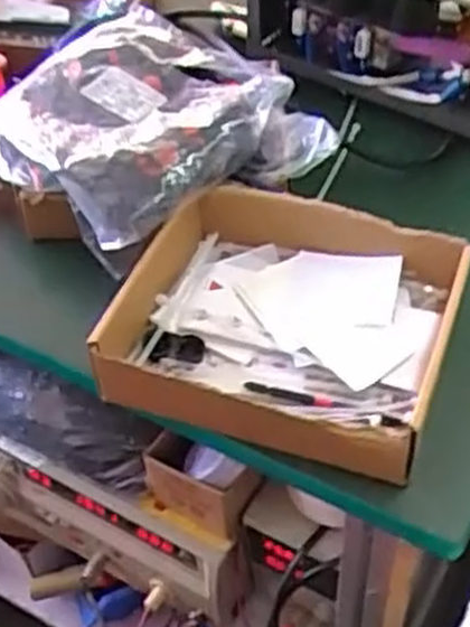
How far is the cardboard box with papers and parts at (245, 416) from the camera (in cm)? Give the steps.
Endpoints: (115, 294), (436, 387)
Physical size ≈ 22.9 cm
Size in pixels = √((436 − 115)² + (387 − 294)²) = 334 px
Focal length ≈ 880 px
Distance from the camera = focal length × physical size / size in pixels = 880 × 22.9 / 334 = 60.3 cm
